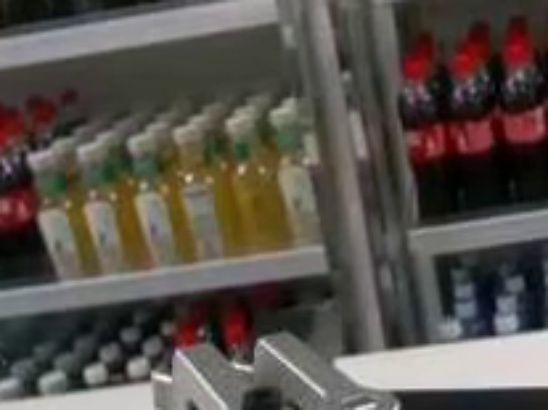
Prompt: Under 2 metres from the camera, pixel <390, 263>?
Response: yes

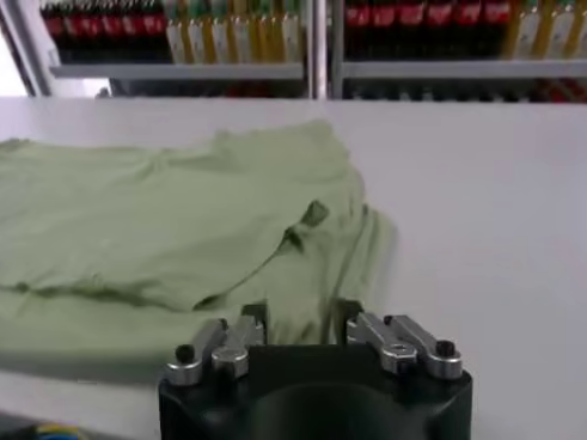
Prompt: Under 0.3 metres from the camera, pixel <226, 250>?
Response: no

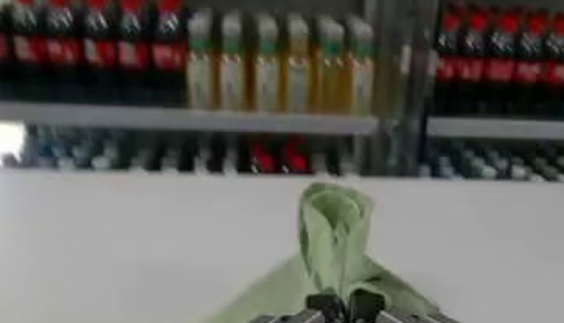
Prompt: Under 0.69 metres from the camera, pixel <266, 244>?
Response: yes

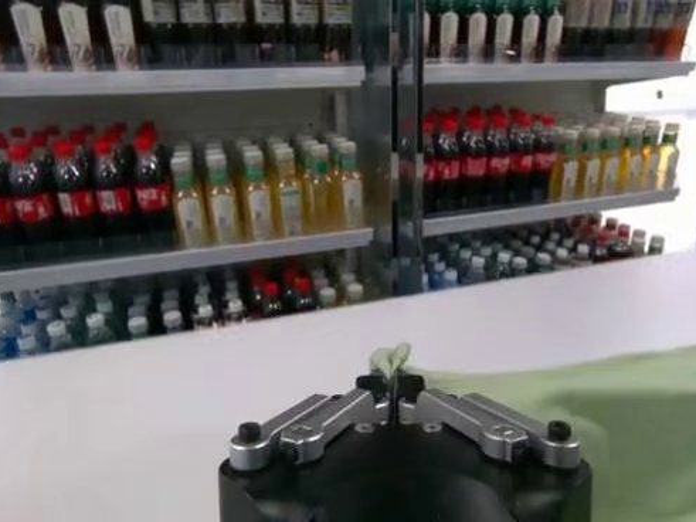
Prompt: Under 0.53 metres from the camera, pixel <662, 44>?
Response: no

